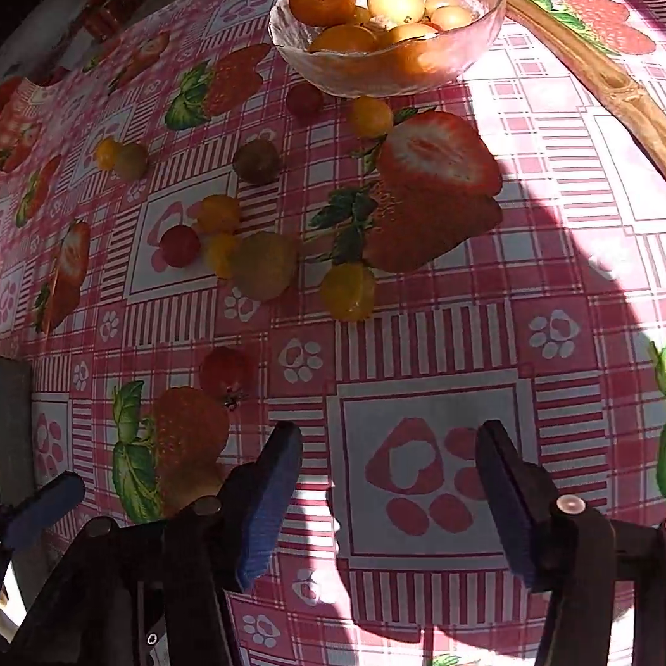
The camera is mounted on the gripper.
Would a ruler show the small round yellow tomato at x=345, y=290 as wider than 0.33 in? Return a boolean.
True
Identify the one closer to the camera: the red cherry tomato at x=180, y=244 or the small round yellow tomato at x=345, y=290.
It looks like the small round yellow tomato is nearer.
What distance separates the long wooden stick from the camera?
Maybe 5.6 in.
